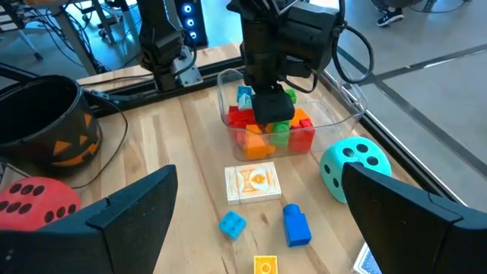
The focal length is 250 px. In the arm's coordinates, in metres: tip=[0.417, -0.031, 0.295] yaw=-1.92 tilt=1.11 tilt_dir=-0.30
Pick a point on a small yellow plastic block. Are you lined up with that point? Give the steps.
Small yellow plastic block: pixel (264, 262)
Spot straight below the gripper: below the picture
Offset right in the picture ~ -0.009 m
Offset up in the picture ~ 0.043 m
Picture right, in the arm's axes = (cos(yaw), sin(yaw)) = (cos(-1.92), sin(-1.92)) = (-0.342, -0.940)
Picture up, in the arm's axes = (-sin(yaw), cos(yaw)) = (0.940, -0.342)
Move = offset right * picture right + offset up * picture up = -0.009 * (-0.342, -0.940) + 0.043 * (0.940, -0.342) = (0.043, -0.006) m
New position = tip + move = (0.417, -0.031) + (0.043, -0.006) = (0.460, -0.037) m
Length of the move = sqrt(0.043**2 + (-0.006)**2) = 0.043 m
Lined up (within 0.02 m)? 0.043 >= 0.02, so no
